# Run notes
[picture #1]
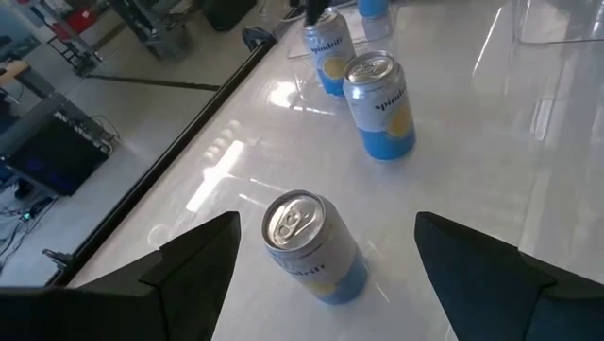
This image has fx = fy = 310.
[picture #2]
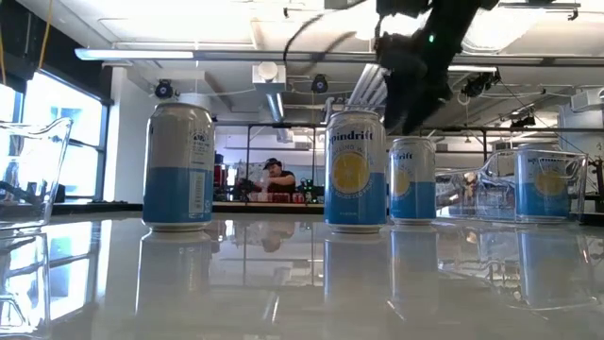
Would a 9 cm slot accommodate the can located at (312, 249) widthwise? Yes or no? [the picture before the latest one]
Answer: Yes
